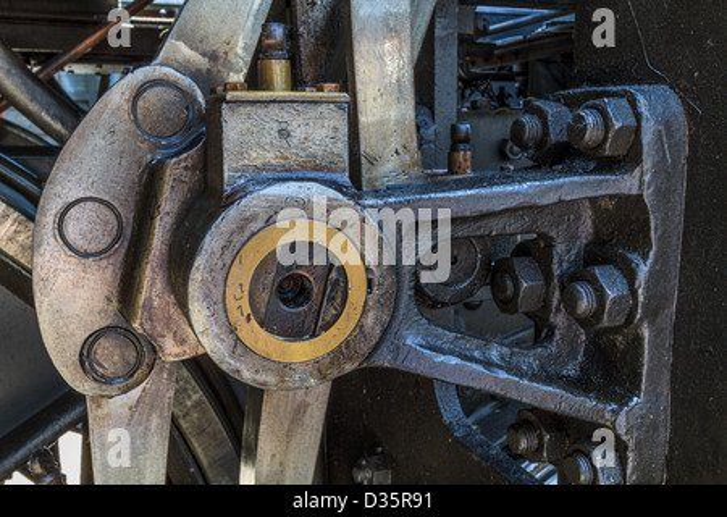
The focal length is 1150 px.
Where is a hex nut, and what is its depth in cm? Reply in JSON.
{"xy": [603, 296], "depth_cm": 147.6}
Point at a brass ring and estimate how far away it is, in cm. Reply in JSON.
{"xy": [254, 260], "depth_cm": 127.0}
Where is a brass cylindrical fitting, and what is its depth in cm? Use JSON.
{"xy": [273, 58], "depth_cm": 135.2}
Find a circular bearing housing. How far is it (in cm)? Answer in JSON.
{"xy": [238, 278], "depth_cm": 127.0}
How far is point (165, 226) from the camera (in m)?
1.36
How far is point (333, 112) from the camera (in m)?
1.33
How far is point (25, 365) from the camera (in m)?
1.99
